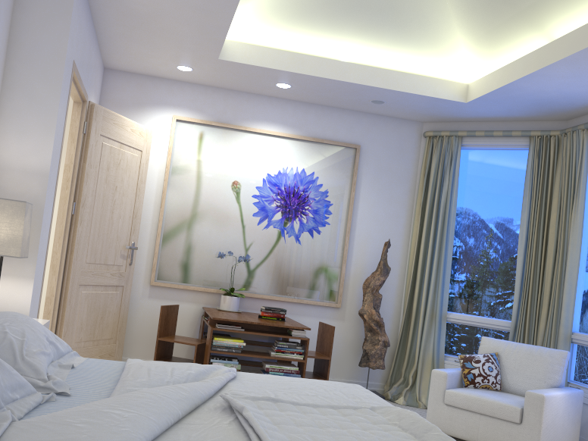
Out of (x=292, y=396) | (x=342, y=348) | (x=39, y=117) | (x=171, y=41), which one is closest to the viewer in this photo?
(x=292, y=396)

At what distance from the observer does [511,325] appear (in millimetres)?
5541

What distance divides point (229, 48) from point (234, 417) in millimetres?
3495

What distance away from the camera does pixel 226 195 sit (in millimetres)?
5798

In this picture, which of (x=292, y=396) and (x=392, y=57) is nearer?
(x=292, y=396)

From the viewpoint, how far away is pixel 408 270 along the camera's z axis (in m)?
6.09

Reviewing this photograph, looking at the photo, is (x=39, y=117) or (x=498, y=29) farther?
(x=498, y=29)

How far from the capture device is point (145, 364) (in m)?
2.76

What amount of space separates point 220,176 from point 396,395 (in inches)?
95.8

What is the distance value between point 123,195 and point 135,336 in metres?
1.24

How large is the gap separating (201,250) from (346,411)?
3.54m

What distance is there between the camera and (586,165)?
522 centimetres

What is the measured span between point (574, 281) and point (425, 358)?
1.41 metres

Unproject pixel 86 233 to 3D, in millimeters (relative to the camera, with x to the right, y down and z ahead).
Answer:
(-1506, 96, 4791)

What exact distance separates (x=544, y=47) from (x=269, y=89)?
2227 millimetres

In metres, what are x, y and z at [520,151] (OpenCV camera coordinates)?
(1.92, -0.59, 5.83)

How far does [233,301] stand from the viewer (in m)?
5.57

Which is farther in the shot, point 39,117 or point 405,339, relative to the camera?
point 405,339

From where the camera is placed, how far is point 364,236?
6060mm

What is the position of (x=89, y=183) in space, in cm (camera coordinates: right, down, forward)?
(-148, -26, 477)

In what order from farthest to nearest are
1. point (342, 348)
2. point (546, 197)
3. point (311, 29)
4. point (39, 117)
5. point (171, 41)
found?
point (342, 348) → point (546, 197) → point (311, 29) → point (171, 41) → point (39, 117)

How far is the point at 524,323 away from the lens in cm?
552

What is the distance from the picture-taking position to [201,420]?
2069mm
